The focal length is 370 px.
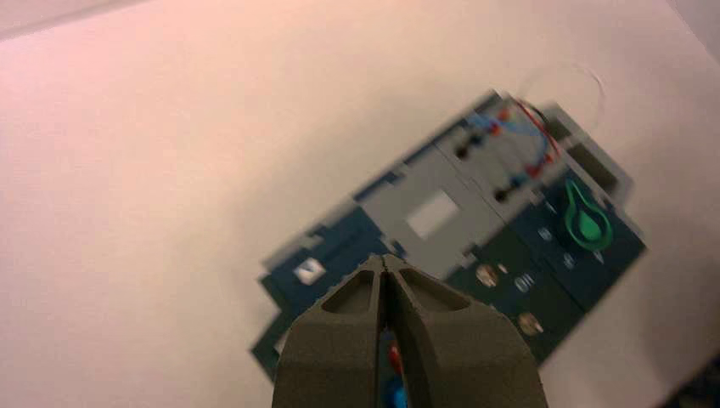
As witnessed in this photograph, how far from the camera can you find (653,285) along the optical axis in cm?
43.8

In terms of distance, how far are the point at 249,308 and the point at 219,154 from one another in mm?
180

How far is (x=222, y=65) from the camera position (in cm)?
46.3

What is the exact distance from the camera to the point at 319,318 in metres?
0.085

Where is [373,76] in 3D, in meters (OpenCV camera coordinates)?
(0.018, -0.169, 0.482)

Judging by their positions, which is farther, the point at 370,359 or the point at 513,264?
the point at 513,264

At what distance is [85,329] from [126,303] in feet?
0.139

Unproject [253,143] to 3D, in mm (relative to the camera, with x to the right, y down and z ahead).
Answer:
(-125, -74, 436)

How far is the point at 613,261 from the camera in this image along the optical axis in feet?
1.138

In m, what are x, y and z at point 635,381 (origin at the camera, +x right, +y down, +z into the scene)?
(0.306, 0.194, 0.402)

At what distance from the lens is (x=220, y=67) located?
0.462 metres

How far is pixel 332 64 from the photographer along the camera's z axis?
0.482m

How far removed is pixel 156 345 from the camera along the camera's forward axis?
0.361 meters

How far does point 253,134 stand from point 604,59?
0.512 m

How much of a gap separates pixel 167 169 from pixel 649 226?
1.937 feet

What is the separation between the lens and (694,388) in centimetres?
40.7

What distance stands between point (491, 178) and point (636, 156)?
280 millimetres

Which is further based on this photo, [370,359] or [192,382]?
[192,382]

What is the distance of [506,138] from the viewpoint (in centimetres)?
37.4

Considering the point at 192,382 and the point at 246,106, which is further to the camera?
the point at 246,106

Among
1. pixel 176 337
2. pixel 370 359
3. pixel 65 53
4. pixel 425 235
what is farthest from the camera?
pixel 65 53

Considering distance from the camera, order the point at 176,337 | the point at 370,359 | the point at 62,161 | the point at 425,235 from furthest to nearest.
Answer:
the point at 62,161, the point at 176,337, the point at 425,235, the point at 370,359

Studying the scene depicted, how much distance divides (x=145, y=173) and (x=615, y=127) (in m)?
0.604
